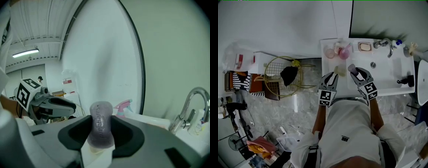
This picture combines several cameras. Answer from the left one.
distance from point column 73, row 78 to point column 120, row 113?
1: 112.2 cm
2: 159.8 cm
3: 227.6 cm
4: 324.2 cm

1

How long would a straight line from point column 52, row 101 to point column 105, row 68 be?
1: 204.3 cm
2: 43.6 cm
3: 94.3 cm

2

How far are point column 52, row 108 and point column 138, row 101 from each other?
1: 44.6 cm
2: 117.1 cm
3: 72.2 cm
4: 189.7 cm

1

What distance is point column 120, row 113 from the camera at?
1: 23.9 cm
2: 35.0 cm
3: 16.3 cm
4: 11.1 cm

1

Which is closer to where the photo was taken from, point column 52, row 108 or point column 73, row 78?
1: point column 73, row 78
2: point column 52, row 108

2

Point column 105, row 68 is how far from the camera?
1: 18.1 cm
2: 29.7 cm
3: 48.7 cm

3

If you measured from the camera, would point column 138, row 101 or point column 52, row 101 be closer?
1: point column 138, row 101
2: point column 52, row 101

2

Could you estimate how far point column 118, row 94 is from the camera?
1: 82.9 cm
2: 42.5 cm
3: 161.6 cm

2

